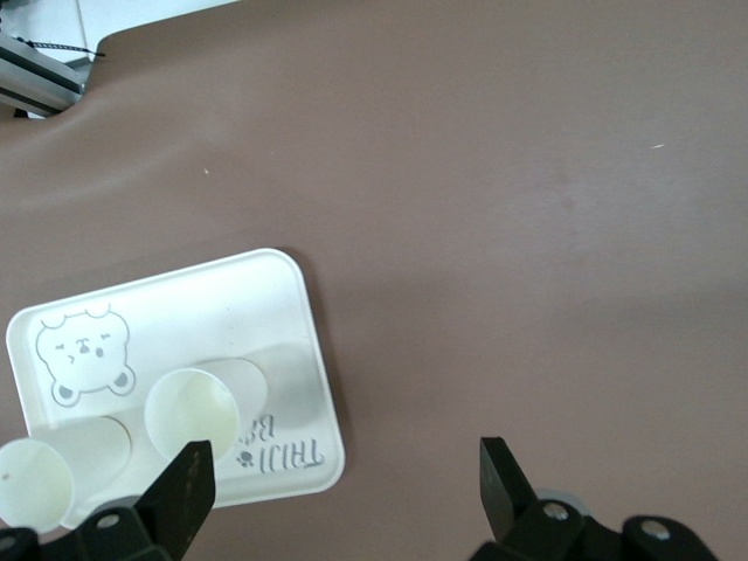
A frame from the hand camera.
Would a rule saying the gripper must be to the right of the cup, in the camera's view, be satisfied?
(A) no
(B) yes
(B) yes

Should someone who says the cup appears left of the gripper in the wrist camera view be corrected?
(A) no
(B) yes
(A) no

